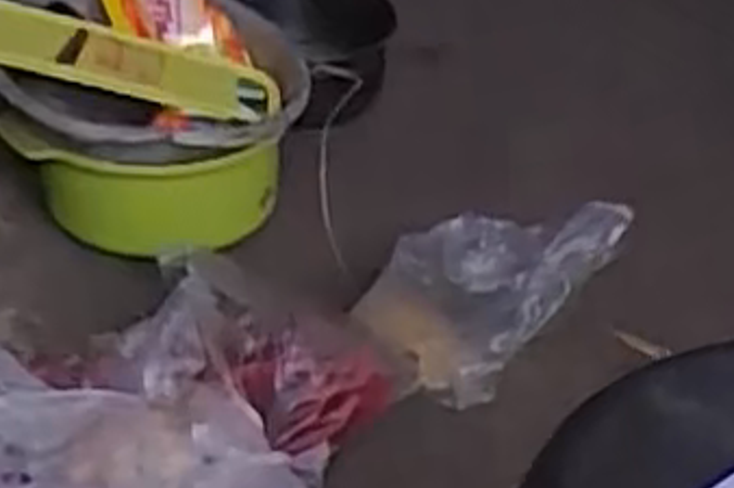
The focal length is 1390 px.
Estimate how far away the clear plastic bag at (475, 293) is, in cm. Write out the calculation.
Edge pixels: (617, 203), (444, 403)
Physical size ≈ 20.0 cm
Apparent size = √((617 − 444)² + (403 − 203)²) = 264 px
Depth = focal length × physical size / apparent size = 1390 × 20.0 / 264 = 105.3 cm
